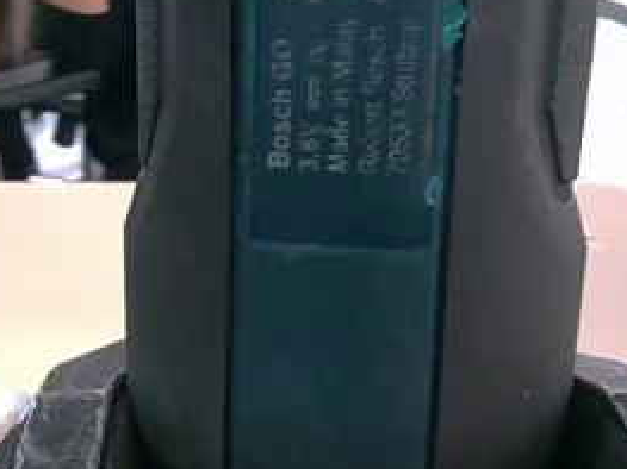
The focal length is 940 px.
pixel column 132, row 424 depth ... 0.078m.
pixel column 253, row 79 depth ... 0.064m.
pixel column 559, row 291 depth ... 0.070m.
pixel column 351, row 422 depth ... 0.068m.
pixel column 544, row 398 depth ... 0.073m.
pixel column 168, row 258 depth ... 0.070m.
